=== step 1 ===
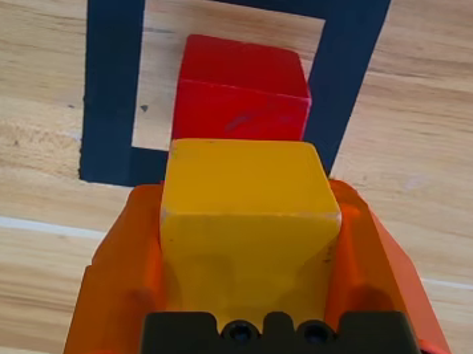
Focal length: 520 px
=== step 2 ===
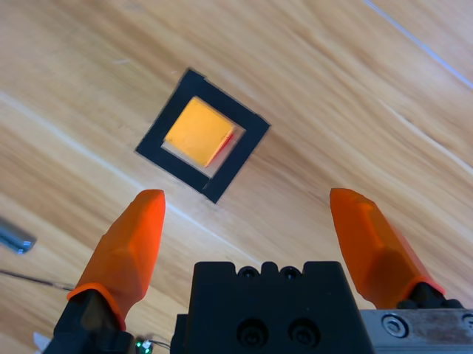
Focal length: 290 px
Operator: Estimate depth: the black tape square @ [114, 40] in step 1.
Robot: 18.4 cm from the camera.
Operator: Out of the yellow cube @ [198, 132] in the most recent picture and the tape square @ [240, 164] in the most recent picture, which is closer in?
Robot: The nearer one is the yellow cube.
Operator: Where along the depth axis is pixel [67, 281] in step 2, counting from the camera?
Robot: Somewhere near 32.1 cm.
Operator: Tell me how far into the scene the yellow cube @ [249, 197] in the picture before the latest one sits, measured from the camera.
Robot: I'd estimate 12.0 cm.
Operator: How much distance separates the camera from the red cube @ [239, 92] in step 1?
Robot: About 15.1 cm.
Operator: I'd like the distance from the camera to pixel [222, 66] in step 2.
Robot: It's about 29.4 cm away.
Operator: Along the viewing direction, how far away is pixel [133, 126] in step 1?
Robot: It's roughly 20.3 cm from the lens.
